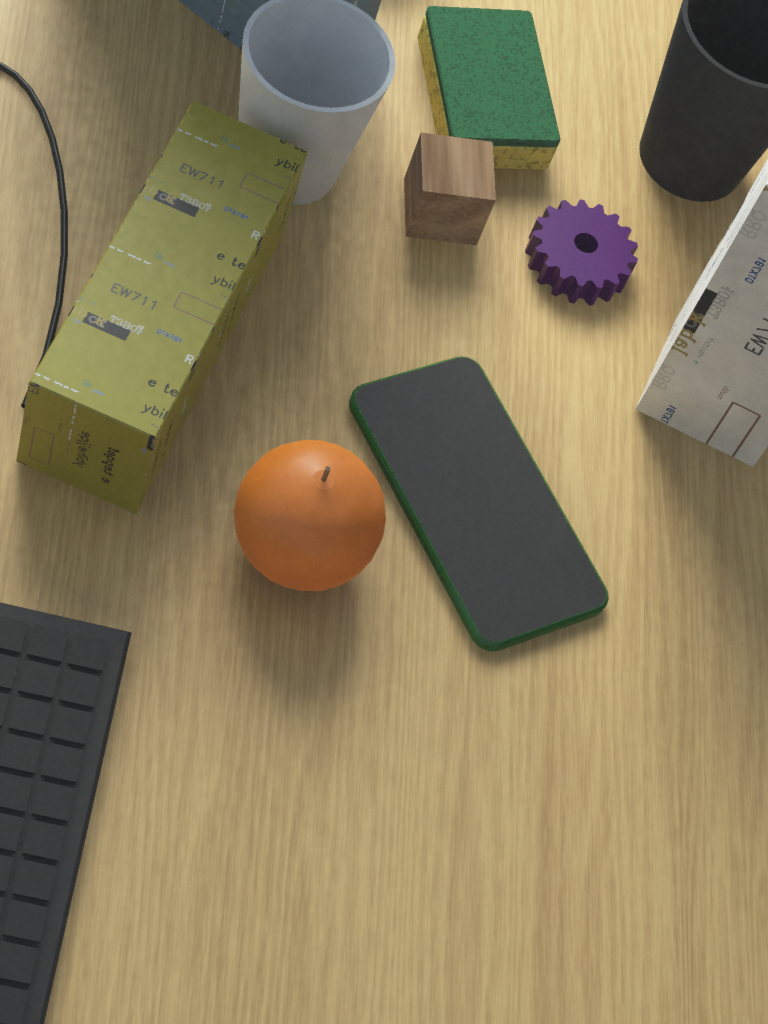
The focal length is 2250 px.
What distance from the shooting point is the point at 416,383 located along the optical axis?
1166 millimetres

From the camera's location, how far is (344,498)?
3.451 ft

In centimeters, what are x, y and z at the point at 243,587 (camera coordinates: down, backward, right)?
(3.7, -109.2, -6.8)

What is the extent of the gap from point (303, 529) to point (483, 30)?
1.238 feet

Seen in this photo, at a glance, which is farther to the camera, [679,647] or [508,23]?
[508,23]

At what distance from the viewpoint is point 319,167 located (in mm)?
1186

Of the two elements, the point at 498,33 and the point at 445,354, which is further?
the point at 498,33

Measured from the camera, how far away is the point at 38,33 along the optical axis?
1239mm

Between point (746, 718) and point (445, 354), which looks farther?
point (445, 354)

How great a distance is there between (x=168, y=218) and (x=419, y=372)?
0.517ft

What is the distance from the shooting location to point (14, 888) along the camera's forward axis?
97.2cm

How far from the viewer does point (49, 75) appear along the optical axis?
1226 mm

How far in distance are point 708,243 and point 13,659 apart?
48.1cm

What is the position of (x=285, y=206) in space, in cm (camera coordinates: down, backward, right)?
(-15.7, -115.5, -5.1)

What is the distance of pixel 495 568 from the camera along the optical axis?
1119 millimetres

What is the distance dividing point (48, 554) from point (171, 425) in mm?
85

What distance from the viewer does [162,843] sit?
1016 millimetres
